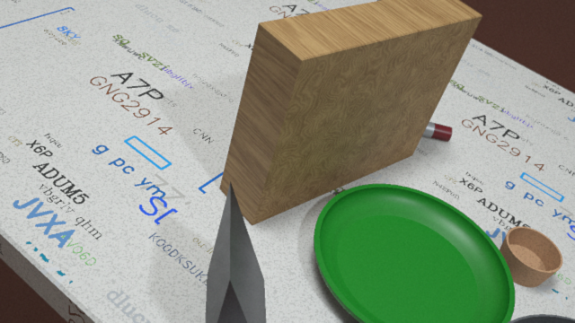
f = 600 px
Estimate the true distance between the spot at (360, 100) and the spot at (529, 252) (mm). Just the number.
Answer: 185
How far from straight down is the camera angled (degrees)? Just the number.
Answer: 50
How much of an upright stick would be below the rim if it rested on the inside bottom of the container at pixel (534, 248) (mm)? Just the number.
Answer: 17
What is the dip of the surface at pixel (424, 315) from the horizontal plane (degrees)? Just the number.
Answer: 0
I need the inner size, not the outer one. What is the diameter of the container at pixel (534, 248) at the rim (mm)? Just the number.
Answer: 40
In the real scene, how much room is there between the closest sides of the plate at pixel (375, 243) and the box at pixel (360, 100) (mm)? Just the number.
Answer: 15
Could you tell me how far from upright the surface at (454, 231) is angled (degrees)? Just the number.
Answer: 62
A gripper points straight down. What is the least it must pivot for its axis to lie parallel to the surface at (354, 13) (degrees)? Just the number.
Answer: 90
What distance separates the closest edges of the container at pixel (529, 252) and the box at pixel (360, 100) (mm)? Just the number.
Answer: 107
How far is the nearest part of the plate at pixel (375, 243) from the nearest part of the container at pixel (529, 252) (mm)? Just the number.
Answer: 6
